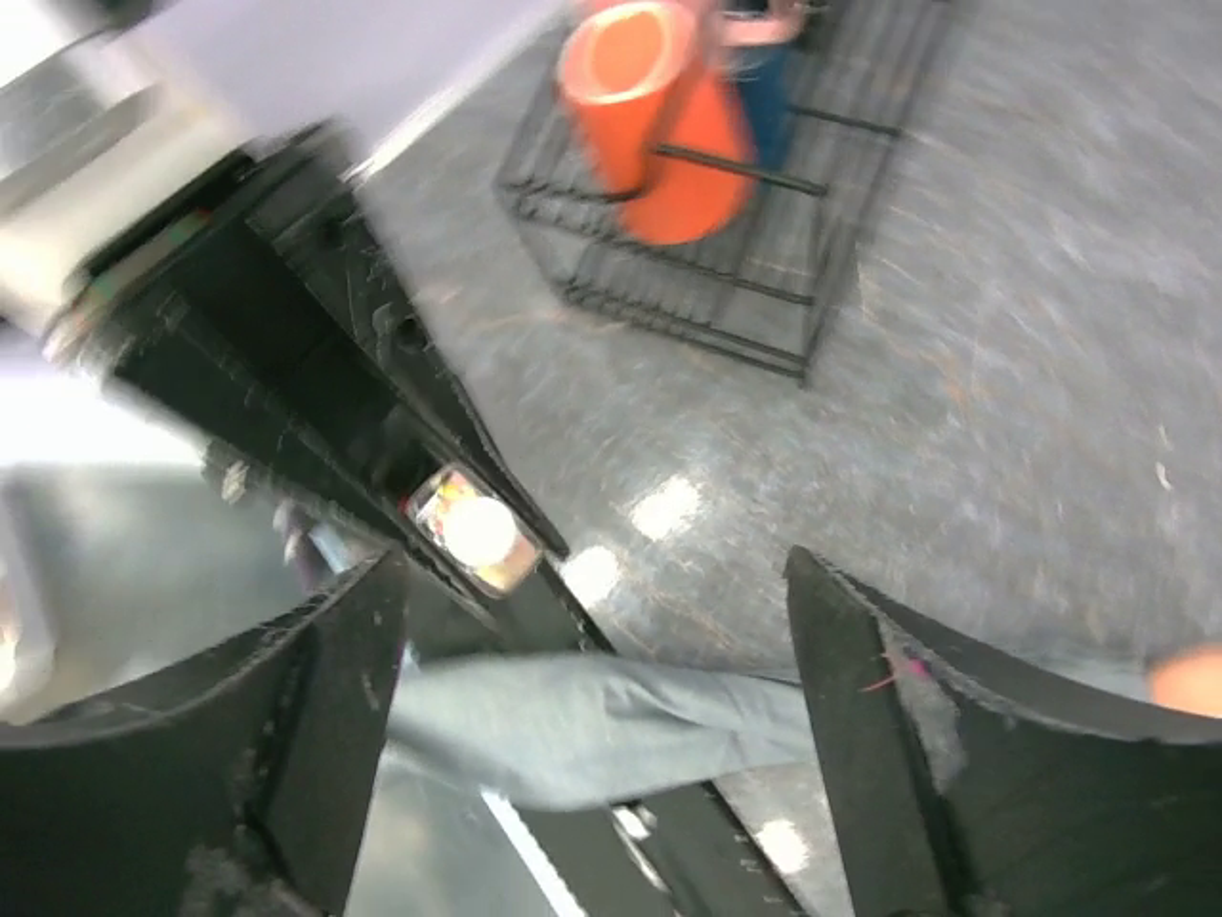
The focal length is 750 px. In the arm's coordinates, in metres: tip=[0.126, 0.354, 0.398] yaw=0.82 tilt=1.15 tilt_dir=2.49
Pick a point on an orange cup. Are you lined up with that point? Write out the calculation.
Orange cup: pixel (638, 48)
Going straight down, the gripper lands at: (730, 638)
Gap right in the image: about -0.010 m
Gap up in the image: about 0.259 m
Image right, in the arm's axes = (cos(yaw), sin(yaw)) = (cos(0.82), sin(0.82)) = (0.682, 0.731)
Image up, in the arm's axes = (-sin(yaw), cos(yaw)) = (-0.731, 0.682)
Move = gap right * image right + gap up * image up = -0.010 * (0.682, 0.731) + 0.259 * (-0.731, 0.682) = (-0.196, 0.169) m
Goal = tip + move = (0.126, 0.354) + (-0.196, 0.169) = (-0.070, 0.523) m
Distance to move = sqrt((-0.196)^2 + 0.169^2) = 0.259 m
Lined up (within 0.02 m)? 0.259 >= 0.02, so no
